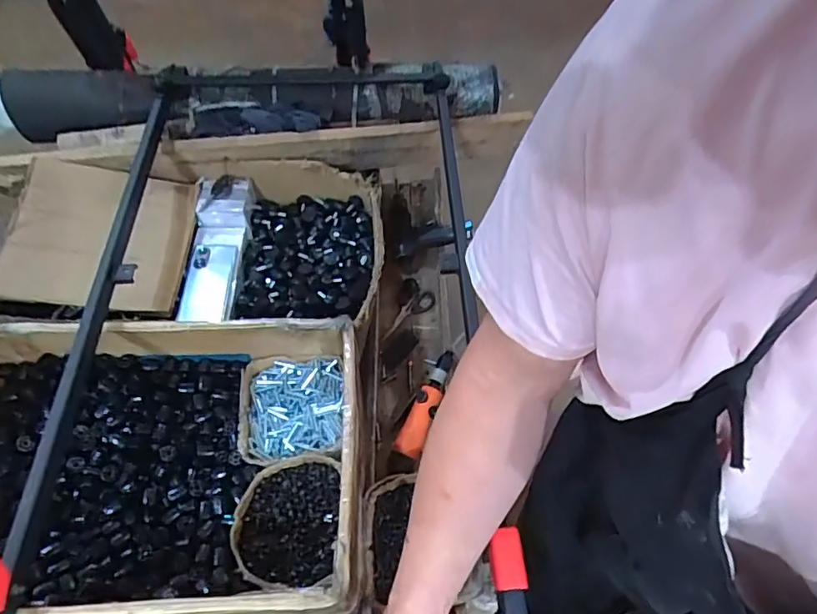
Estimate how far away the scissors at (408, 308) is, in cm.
102.2
